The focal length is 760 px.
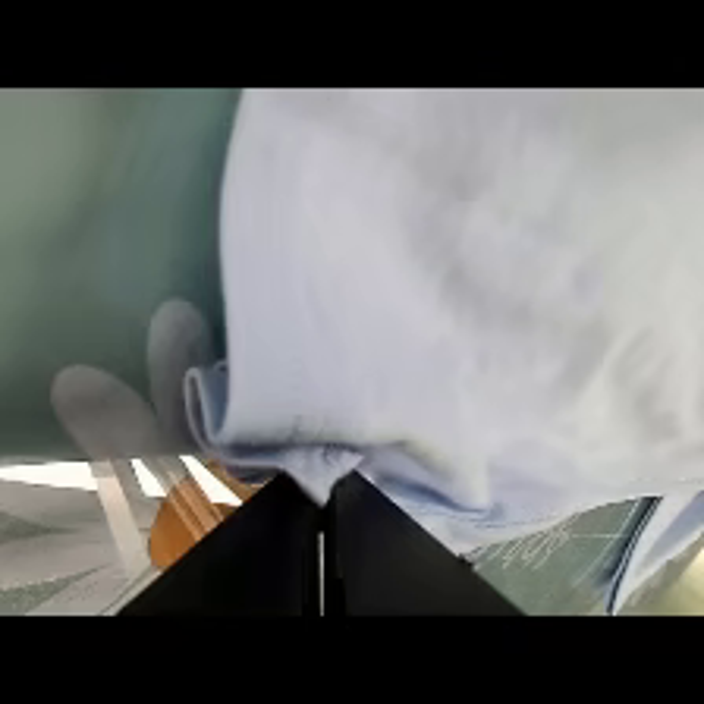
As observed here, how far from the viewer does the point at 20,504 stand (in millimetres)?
128

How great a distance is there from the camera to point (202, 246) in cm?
11.7
